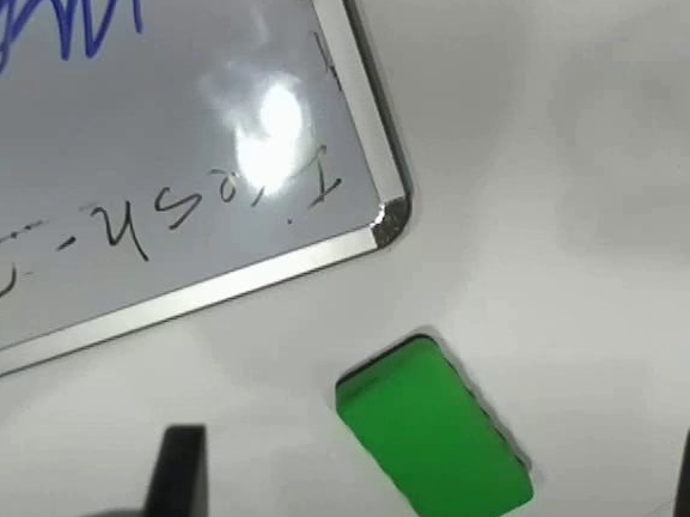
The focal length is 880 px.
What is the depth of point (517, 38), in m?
0.352
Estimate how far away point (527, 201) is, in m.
0.384
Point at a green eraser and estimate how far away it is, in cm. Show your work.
Position in the image: (415, 415)
Endpoints: (387, 475), (481, 405)
Size in the image = √((481 - 387)² + (475 - 405)²) = 117 px
Actual size ≈ 5.7 cm
Distance = focal length × actual size / size in the image = 880 × 5.7 / 117 = 42.9 cm
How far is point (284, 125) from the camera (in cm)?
36.7
